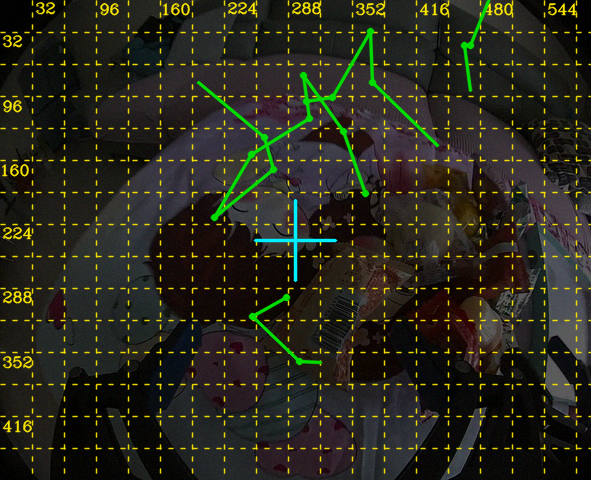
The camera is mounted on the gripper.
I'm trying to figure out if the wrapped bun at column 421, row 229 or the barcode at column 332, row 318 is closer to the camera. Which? The barcode
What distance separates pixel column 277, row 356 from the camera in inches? 5.7 inches
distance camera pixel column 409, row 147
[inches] 10.7 inches
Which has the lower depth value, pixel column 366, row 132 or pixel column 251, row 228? Pixel column 251, row 228
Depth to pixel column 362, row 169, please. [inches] 9.2 inches
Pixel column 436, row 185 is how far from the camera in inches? 8.2 inches
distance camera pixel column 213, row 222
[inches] 7.8 inches
